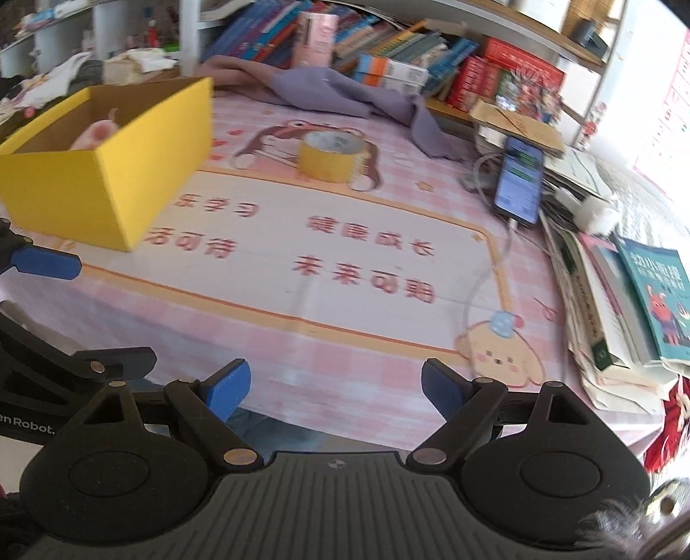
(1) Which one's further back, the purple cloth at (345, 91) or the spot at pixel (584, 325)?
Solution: the purple cloth at (345, 91)
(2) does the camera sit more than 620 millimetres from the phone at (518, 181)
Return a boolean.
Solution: False
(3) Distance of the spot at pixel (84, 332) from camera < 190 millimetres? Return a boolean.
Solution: False
